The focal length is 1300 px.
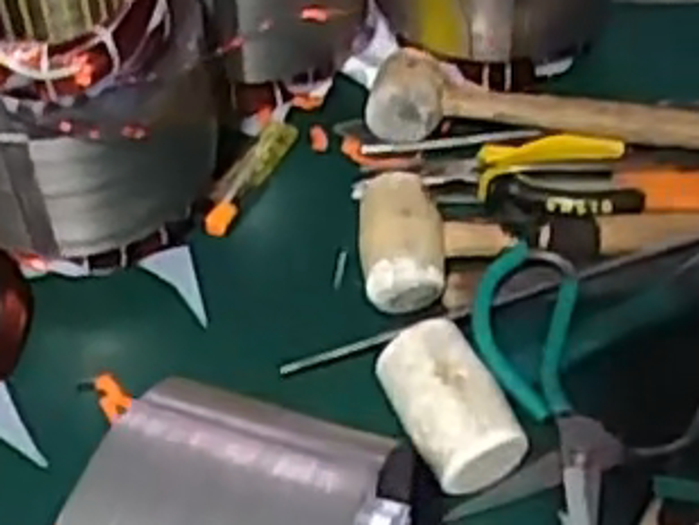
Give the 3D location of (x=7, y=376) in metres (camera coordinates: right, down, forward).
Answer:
(-0.179, 0.059, 0.694)

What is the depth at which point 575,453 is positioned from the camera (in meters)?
0.601

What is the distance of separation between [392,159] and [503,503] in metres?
0.244

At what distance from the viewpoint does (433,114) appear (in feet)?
2.483

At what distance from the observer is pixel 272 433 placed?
452mm

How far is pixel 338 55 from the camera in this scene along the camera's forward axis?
0.816 meters

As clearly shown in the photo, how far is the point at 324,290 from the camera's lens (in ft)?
2.382

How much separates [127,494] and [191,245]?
31.2cm

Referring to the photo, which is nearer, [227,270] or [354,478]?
[354,478]

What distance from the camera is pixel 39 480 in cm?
65.0

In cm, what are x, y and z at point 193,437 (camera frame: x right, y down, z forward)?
(-5.5, 6.1, 46.3)

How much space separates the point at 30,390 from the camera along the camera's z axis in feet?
2.260

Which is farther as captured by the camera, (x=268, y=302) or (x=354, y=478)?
(x=268, y=302)

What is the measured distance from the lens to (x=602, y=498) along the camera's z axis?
61.5cm

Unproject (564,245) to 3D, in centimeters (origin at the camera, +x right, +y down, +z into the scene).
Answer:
(11.8, -1.0, 70.8)

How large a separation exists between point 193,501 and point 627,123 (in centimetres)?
40.3

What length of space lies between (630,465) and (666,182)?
197 millimetres

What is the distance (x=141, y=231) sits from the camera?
2.316ft

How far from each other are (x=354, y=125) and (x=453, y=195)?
8.6cm

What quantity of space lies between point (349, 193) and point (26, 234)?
7.57 inches
